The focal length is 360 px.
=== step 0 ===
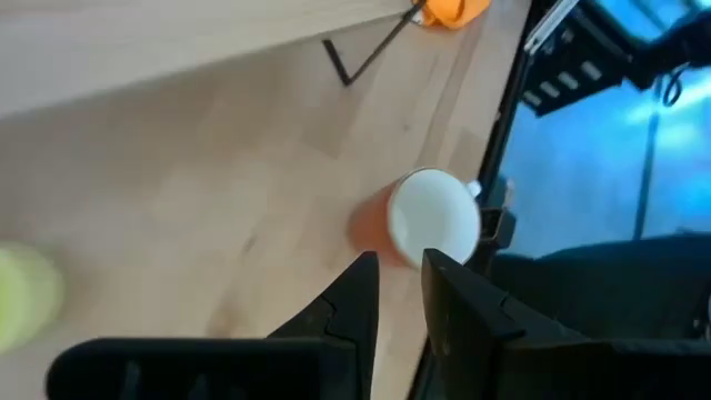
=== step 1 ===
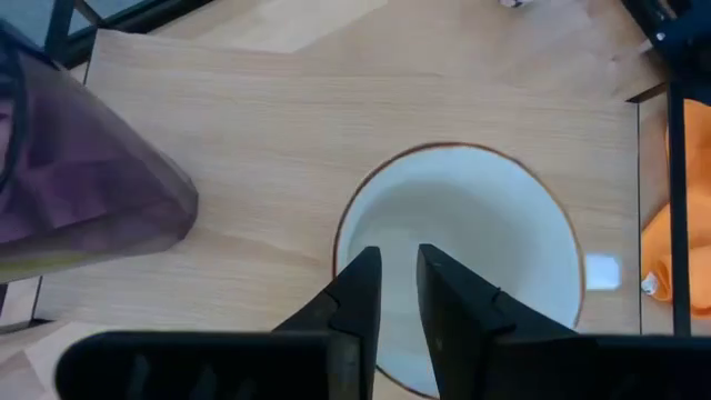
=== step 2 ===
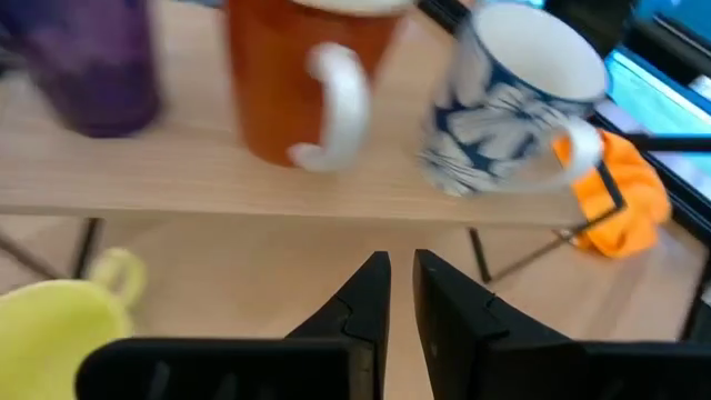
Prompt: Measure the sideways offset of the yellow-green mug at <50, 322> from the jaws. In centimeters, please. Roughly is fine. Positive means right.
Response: -21

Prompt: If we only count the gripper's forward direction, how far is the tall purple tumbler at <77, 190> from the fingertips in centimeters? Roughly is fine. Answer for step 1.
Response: 1

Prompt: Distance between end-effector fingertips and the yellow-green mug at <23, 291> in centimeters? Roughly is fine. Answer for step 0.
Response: 24

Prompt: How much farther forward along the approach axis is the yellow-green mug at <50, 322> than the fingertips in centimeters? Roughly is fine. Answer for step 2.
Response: 9

